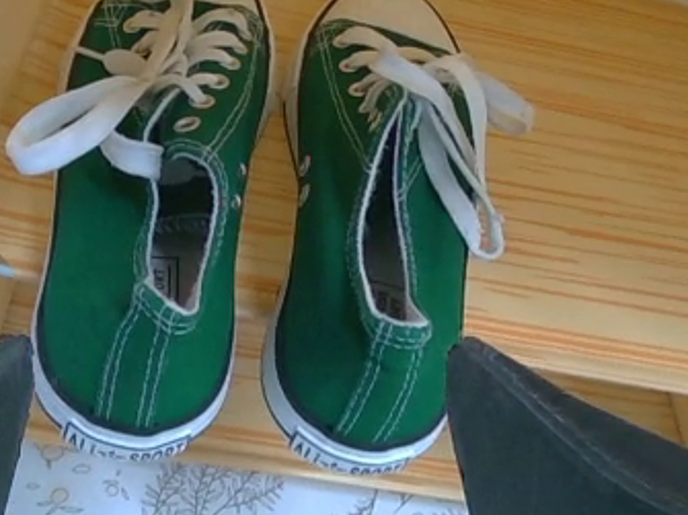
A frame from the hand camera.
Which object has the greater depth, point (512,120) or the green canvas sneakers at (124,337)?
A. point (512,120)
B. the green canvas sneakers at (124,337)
A
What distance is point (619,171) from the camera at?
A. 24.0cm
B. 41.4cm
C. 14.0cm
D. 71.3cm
B
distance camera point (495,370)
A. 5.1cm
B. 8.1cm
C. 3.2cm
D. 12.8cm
D
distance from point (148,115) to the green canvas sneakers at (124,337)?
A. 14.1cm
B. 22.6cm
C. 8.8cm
C
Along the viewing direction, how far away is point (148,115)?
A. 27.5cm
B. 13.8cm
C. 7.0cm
A
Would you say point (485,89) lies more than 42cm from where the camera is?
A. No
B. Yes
A
